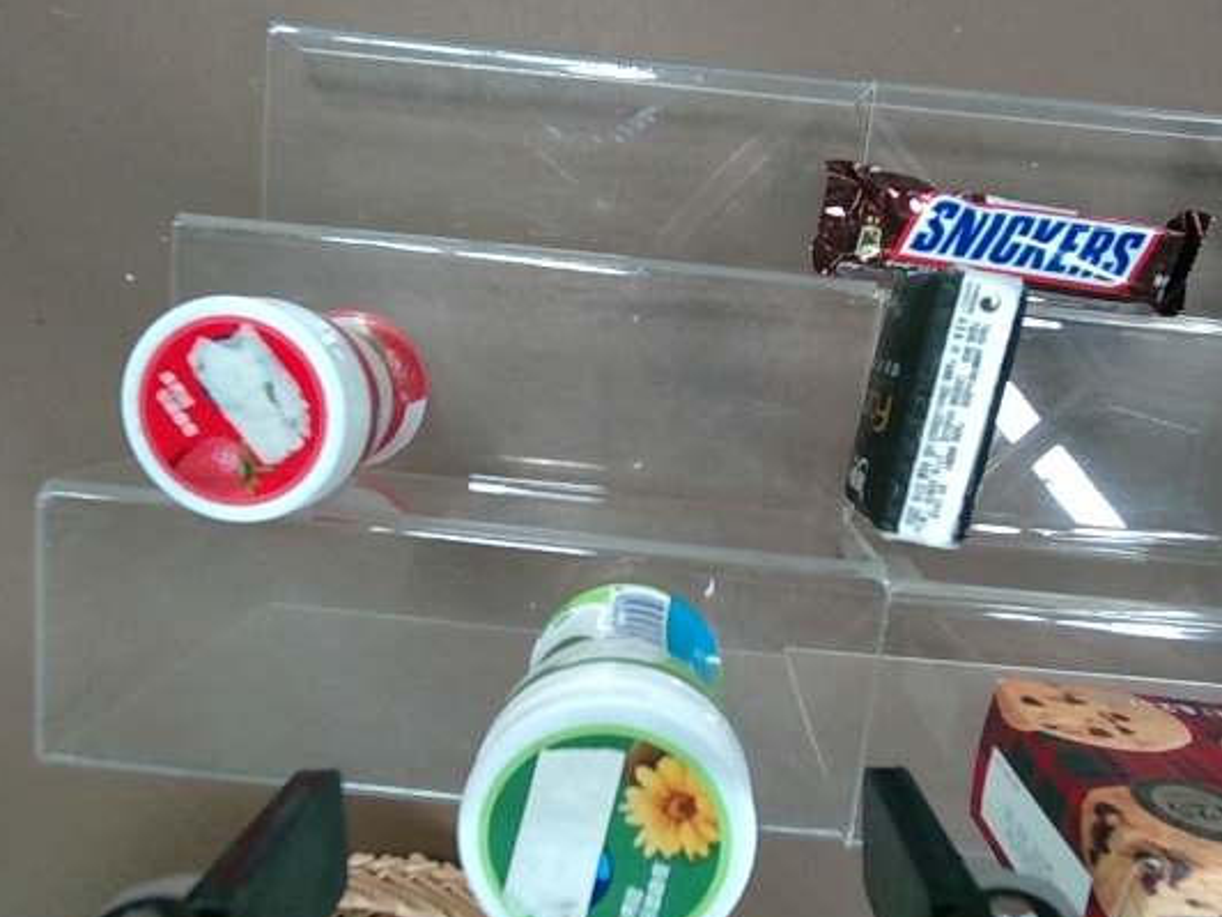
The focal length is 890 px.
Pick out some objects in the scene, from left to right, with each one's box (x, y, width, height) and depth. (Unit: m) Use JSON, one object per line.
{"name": "red white plastic jar", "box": [122, 296, 305, 226], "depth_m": 0.208}
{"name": "Snickers candy bar", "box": [813, 161, 398, 154], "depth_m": 0.332}
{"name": "small black box", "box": [848, 269, 176, 278], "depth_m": 0.237}

